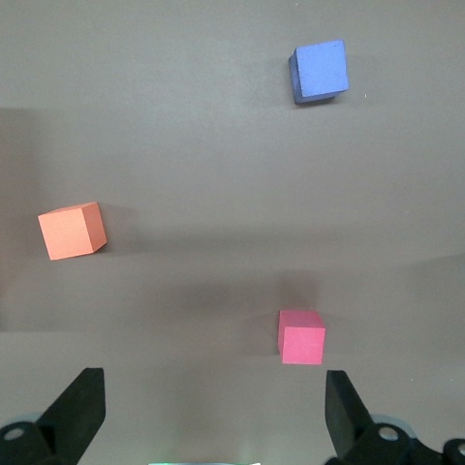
vertical aim offset for the orange block at column 73, row 230, gripper frame: up: 42 millimetres
the orange block at column 73, row 230 sideways correction: left: 211 millimetres
gripper advance to level with the orange block at column 73, row 230: 334 millimetres
